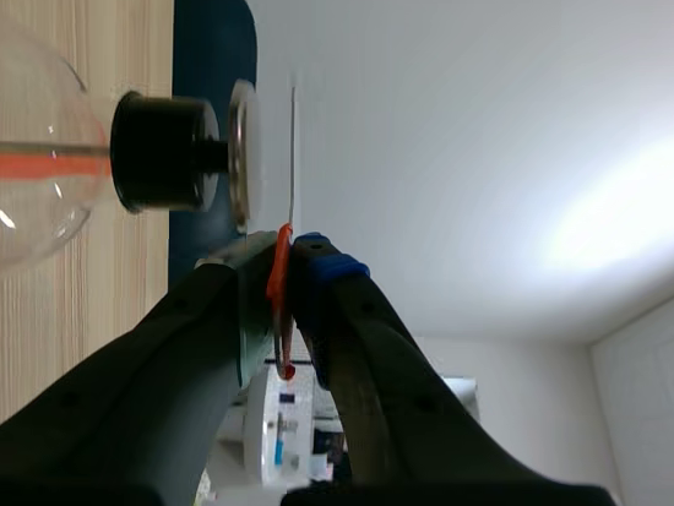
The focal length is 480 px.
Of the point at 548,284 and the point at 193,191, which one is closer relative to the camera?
the point at 193,191

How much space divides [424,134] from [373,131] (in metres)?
0.14

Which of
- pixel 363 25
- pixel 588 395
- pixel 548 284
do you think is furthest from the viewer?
pixel 588 395

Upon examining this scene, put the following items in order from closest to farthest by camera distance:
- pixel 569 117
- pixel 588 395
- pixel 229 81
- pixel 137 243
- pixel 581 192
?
pixel 137 243, pixel 229 81, pixel 569 117, pixel 581 192, pixel 588 395

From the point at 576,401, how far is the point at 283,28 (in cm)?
232.8

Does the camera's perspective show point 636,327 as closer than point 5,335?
No

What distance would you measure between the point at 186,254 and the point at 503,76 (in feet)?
2.80

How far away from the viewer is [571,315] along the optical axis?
7.327 ft

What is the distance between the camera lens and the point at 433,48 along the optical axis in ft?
3.38

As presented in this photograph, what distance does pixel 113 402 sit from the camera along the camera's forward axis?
0.208 feet

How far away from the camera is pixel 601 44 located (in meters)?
1.00

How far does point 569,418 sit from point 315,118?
6.805 feet

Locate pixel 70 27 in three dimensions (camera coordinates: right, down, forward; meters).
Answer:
(-0.180, -0.153, 0.314)

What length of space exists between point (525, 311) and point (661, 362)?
584mm

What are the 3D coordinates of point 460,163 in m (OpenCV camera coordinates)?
(0.348, -0.254, 1.350)

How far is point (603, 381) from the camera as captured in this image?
243.4 centimetres

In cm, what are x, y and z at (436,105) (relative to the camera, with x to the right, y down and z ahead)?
(24.6, -36.3, 117.0)

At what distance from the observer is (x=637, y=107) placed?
1.14 metres

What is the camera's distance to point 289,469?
2.29 meters

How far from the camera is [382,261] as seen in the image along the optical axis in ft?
6.11

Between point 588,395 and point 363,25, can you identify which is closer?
point 363,25

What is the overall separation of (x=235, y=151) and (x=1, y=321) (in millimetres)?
218

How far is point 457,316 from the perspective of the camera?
2.29 m
